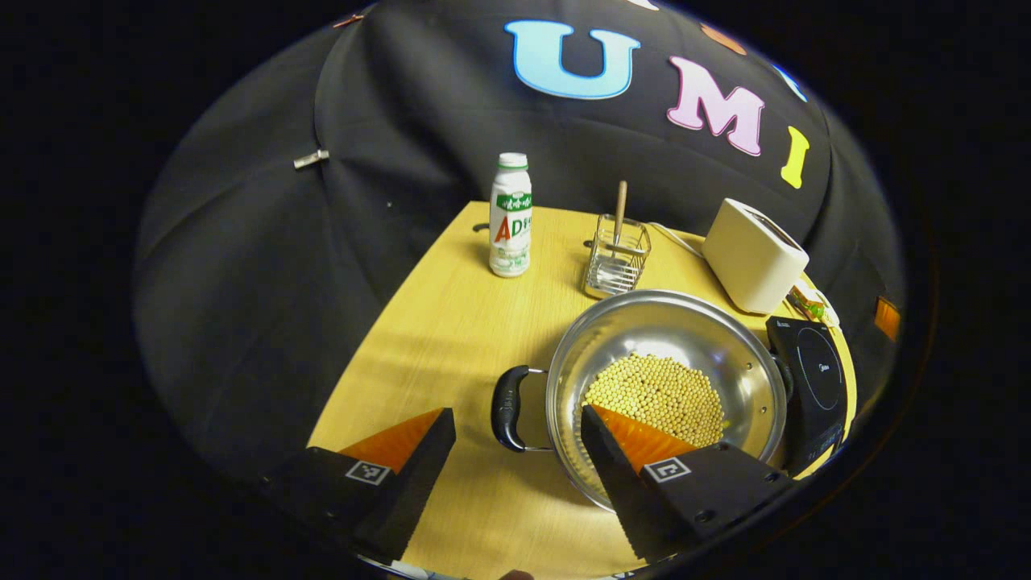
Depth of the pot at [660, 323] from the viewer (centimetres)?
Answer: about 27.4 centimetres
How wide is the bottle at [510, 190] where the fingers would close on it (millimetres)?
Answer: about 54 millimetres
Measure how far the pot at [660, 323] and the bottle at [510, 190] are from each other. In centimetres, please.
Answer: about 26.3 centimetres
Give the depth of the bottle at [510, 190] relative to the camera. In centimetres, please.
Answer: about 29.8 centimetres
